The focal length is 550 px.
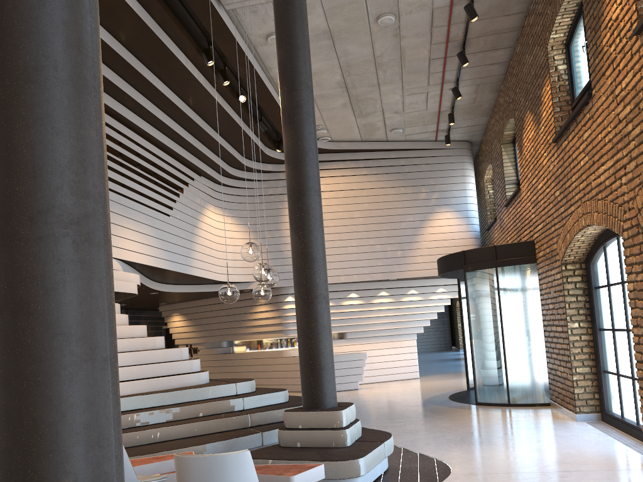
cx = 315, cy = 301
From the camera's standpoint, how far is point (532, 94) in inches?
340

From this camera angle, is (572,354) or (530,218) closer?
(572,354)

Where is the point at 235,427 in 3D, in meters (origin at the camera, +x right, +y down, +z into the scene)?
(-0.99, 1.57, 6.87)

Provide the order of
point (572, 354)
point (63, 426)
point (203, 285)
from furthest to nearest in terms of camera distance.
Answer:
1. point (203, 285)
2. point (572, 354)
3. point (63, 426)

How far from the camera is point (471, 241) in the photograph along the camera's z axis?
14.1m

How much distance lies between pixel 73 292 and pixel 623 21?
5528mm

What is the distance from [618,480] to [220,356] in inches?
487

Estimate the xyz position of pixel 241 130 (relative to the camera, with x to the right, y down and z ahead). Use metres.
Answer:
(-1.52, -3.51, 11.40)

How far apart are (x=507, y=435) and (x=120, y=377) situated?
16.3 feet

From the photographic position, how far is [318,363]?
228 inches

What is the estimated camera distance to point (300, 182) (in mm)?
5907

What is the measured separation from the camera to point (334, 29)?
8531 millimetres

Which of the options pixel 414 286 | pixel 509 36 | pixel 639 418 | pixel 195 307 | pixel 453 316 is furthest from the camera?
pixel 453 316

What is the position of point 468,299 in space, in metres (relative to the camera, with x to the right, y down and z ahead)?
(2.75, -0.02, 9.96)

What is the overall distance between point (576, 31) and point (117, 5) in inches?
231

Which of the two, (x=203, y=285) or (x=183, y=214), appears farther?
(x=203, y=285)

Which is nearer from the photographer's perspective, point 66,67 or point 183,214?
point 66,67

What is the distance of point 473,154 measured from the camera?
15534 mm

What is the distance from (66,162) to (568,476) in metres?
5.11

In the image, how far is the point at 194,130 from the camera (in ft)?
35.2

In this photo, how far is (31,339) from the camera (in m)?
1.48

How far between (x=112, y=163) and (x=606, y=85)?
686 cm

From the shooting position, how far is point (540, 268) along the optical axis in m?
9.15
